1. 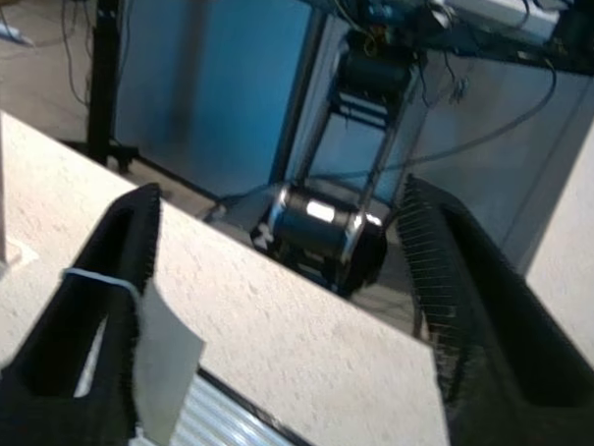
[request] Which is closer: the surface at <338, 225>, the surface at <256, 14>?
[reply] The surface at <338, 225> is closer.
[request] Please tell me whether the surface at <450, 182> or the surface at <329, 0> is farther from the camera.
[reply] My answer is the surface at <450, 182>.
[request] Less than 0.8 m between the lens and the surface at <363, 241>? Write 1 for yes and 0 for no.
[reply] 0
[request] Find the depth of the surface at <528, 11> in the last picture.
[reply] It's roughly 1.27 m from the lens.
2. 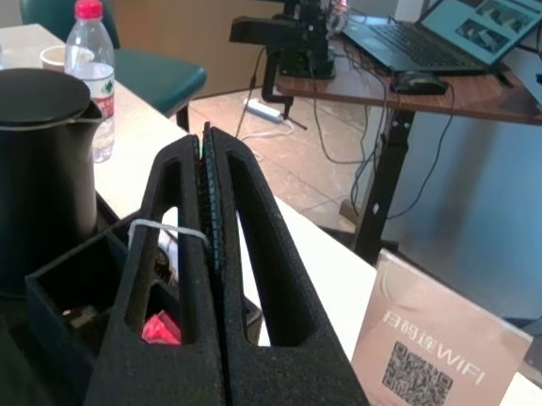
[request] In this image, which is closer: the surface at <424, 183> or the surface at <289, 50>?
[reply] That would be the surface at <289, 50>.
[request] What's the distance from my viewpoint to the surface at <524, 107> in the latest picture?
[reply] Close to 1.20 m.
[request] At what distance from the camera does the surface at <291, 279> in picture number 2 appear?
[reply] 0.10 m, roughly.
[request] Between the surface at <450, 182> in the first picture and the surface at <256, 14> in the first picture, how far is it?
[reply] My estimate is 0.60 m.
